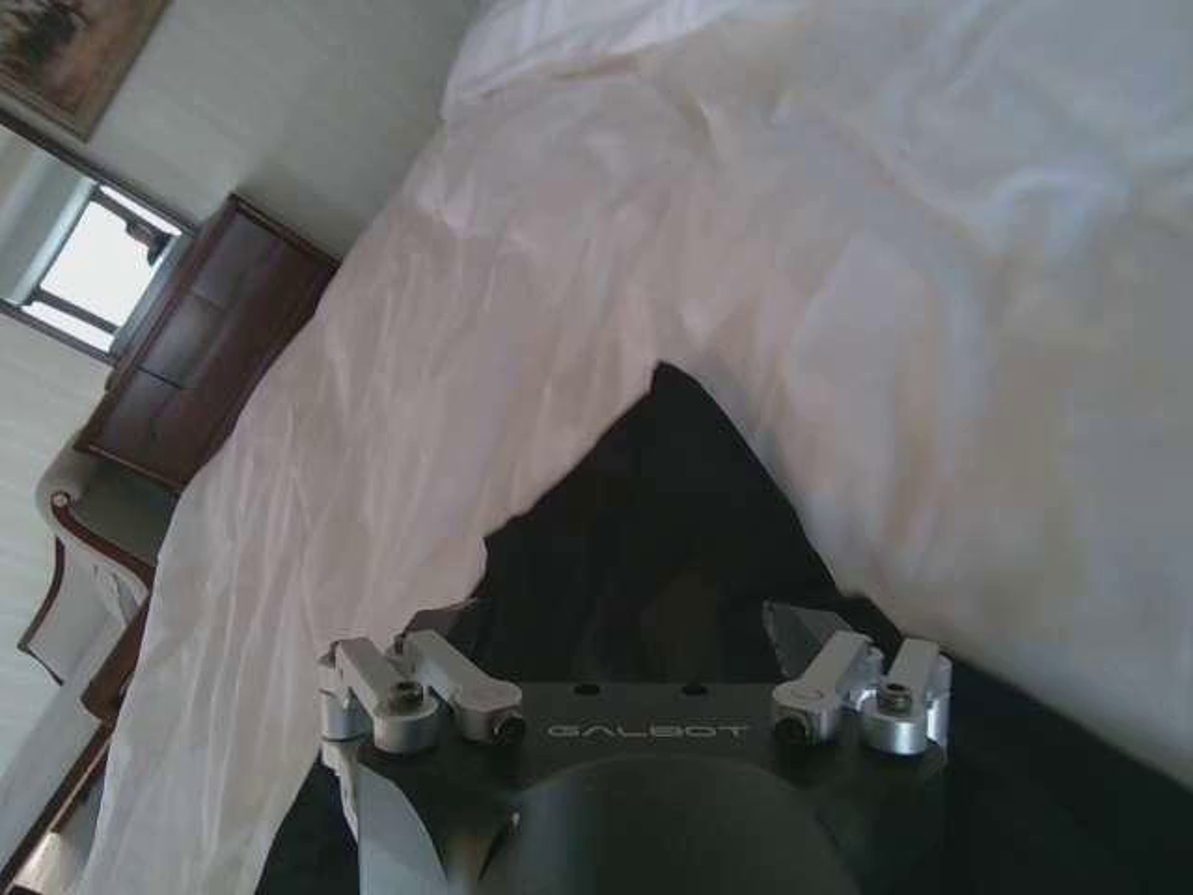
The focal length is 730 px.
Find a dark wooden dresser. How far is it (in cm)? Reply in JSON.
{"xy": [246, 288], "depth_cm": 270.7}
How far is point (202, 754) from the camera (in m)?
0.714
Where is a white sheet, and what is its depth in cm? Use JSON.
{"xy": [901, 222], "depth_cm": 34.2}
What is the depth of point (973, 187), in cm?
32.2
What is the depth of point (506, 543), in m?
0.461
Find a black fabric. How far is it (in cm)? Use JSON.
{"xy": [640, 573], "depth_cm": 36.6}
